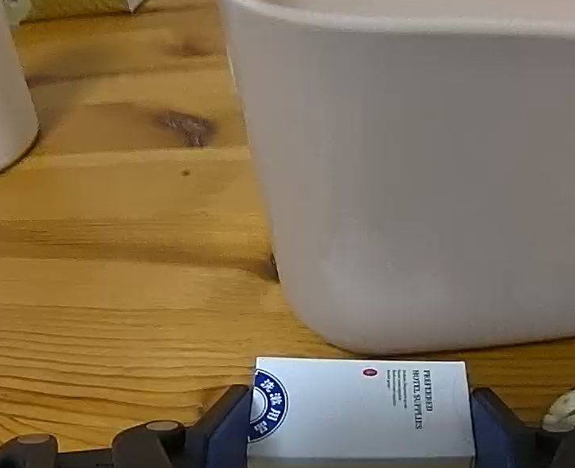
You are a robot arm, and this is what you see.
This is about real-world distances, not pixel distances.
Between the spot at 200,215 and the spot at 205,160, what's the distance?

Around 0.039 m, point to point.

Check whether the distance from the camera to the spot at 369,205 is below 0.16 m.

Yes.

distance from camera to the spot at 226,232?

About 0.237 m.

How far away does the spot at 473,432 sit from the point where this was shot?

0.132 m from the camera.

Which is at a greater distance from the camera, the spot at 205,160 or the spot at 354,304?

The spot at 205,160 lies farther out.

